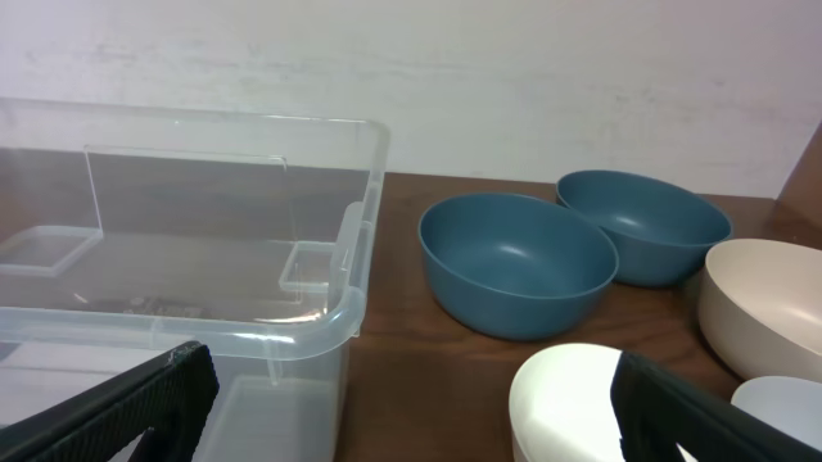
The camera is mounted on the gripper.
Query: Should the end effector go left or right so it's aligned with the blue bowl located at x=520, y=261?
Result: right
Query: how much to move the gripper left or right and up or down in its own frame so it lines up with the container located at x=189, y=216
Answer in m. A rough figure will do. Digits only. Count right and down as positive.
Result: -0.22, 0.09
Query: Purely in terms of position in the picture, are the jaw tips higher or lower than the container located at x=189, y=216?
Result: lower
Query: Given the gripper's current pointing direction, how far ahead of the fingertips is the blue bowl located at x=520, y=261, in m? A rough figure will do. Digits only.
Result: 0.30
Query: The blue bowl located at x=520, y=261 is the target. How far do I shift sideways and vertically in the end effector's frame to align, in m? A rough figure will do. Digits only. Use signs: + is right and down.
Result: 0.11, 0.14
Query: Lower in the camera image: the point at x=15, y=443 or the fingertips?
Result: the point at x=15, y=443
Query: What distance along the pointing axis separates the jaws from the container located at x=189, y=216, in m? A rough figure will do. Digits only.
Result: 0.31
